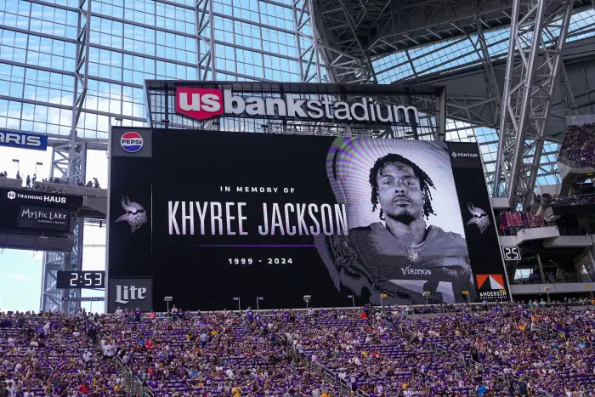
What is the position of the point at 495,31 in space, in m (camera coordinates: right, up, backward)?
(16.74, 14.12, -60.94)

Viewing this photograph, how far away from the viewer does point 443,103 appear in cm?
4600

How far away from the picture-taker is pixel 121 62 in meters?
52.2

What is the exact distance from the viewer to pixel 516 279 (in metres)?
49.9

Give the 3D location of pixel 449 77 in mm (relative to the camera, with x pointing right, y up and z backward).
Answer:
(13570, 10796, -64625)

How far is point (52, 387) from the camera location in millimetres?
23312

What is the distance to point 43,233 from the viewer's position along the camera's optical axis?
39312 mm

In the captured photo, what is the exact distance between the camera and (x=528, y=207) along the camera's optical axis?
47.6 meters

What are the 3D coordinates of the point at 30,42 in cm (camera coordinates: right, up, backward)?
(-1823, 1061, -4928)

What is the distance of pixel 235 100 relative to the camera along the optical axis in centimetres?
4262

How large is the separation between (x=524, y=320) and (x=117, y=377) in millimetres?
21466

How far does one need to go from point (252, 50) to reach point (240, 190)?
21371mm

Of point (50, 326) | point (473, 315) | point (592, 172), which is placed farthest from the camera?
point (592, 172)

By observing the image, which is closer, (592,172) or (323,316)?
(323,316)

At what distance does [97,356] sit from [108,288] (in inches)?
274

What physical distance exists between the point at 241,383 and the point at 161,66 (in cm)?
3317

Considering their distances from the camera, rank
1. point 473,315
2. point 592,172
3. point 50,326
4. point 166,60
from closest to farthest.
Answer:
point 50,326 < point 473,315 < point 592,172 < point 166,60

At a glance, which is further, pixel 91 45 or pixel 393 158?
pixel 91 45

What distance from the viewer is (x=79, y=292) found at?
49750 mm

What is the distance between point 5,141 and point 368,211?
73.3ft

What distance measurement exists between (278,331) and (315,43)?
91.9 ft

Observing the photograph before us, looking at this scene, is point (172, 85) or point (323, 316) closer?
point (323, 316)

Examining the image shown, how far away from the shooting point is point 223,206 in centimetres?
3781
